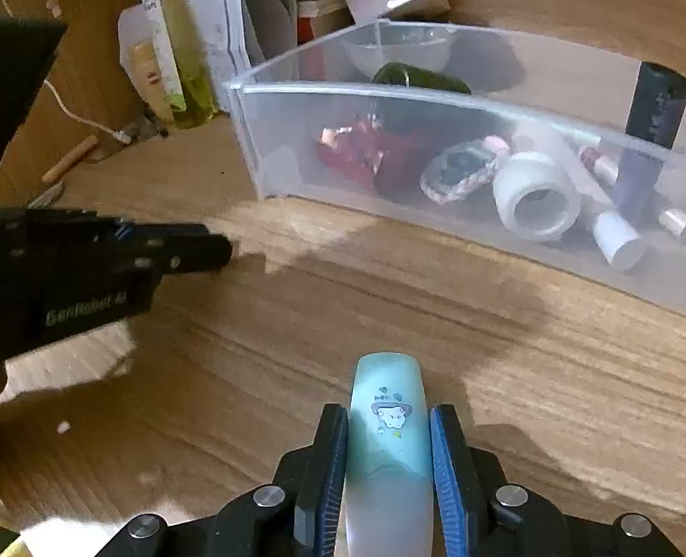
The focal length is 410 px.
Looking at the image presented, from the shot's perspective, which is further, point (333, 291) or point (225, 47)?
point (225, 47)

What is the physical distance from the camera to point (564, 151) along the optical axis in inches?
5.18

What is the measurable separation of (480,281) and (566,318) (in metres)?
0.04

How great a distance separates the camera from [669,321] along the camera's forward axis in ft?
0.46

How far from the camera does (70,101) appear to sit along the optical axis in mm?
375

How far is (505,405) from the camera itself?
13.2 cm

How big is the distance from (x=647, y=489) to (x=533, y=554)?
3.27 inches

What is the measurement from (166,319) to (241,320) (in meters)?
0.04

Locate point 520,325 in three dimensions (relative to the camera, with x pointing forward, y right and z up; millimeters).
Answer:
(155, 72, -18)

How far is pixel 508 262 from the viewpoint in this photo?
0.594ft

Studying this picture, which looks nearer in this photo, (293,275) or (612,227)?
(612,227)

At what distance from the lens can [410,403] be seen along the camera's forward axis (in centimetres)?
11.7

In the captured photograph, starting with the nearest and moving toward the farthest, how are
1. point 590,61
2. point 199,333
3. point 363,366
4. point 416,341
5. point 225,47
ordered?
point 363,366 < point 416,341 < point 199,333 < point 590,61 < point 225,47

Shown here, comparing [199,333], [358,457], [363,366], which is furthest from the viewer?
[199,333]

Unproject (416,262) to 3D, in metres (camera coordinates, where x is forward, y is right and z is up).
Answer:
(0.190, 0.034, 0.008)

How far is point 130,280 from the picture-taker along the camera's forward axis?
0.430 feet

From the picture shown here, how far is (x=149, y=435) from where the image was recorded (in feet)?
0.48

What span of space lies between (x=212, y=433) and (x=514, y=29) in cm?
40.7

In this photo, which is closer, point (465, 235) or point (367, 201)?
point (465, 235)

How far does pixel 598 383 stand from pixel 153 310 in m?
0.21

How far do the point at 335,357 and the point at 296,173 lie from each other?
116 mm

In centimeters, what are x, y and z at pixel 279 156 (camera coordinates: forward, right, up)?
(22.3, -3.6, 6.9)

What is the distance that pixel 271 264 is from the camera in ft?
0.68
